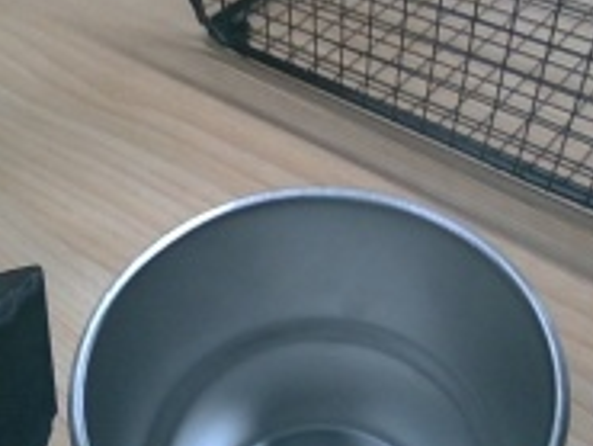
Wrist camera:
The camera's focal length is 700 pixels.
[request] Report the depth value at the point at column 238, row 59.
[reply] 327 millimetres.
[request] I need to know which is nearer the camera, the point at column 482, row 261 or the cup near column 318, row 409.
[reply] The point at column 482, row 261.
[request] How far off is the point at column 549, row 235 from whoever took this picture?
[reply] 238 millimetres.
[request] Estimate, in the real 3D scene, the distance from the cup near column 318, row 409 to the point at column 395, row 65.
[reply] 180 millimetres.
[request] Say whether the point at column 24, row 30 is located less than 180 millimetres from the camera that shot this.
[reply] No.
